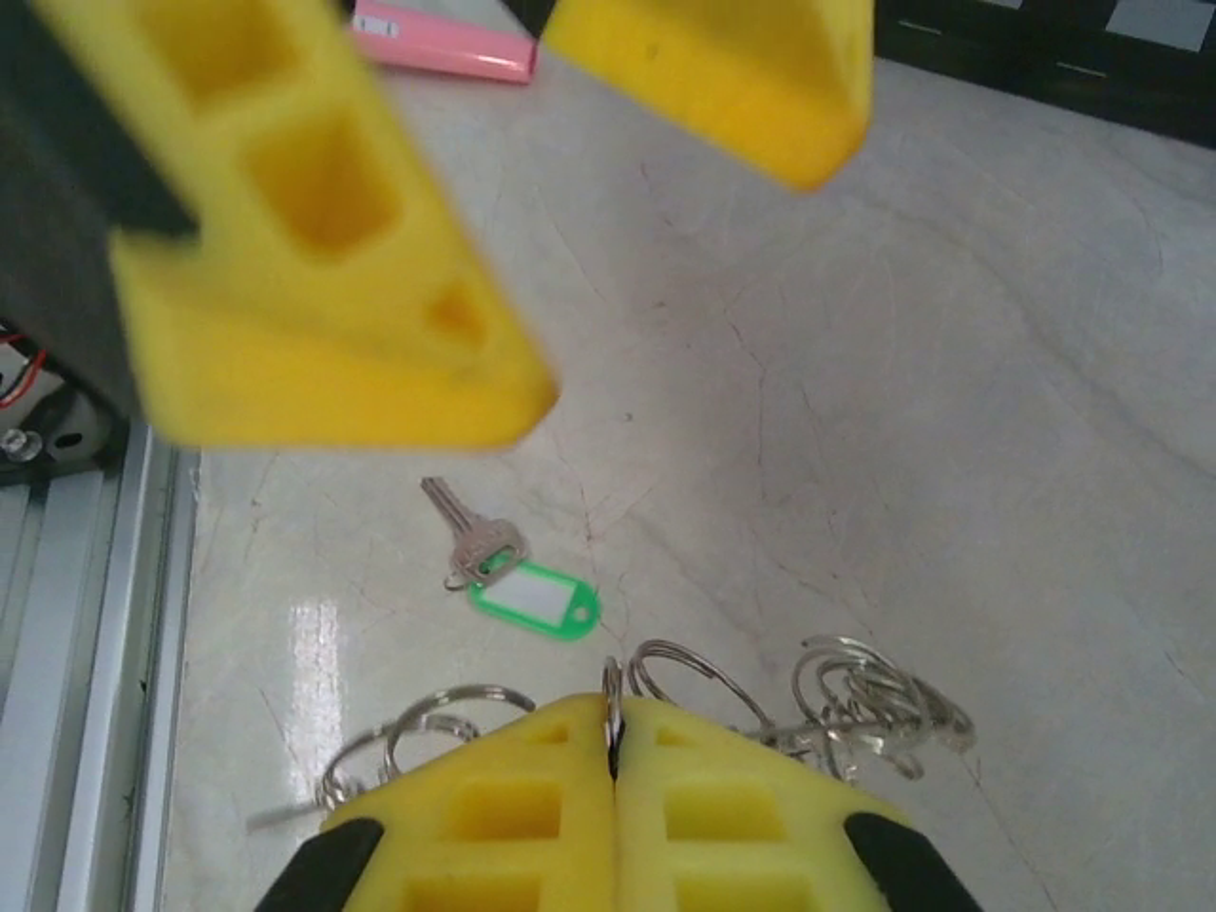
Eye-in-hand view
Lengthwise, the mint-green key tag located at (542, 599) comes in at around 3.9 cm.
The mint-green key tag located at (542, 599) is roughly 2.2 cm across.
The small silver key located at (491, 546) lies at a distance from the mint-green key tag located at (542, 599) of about 2.8 cm.
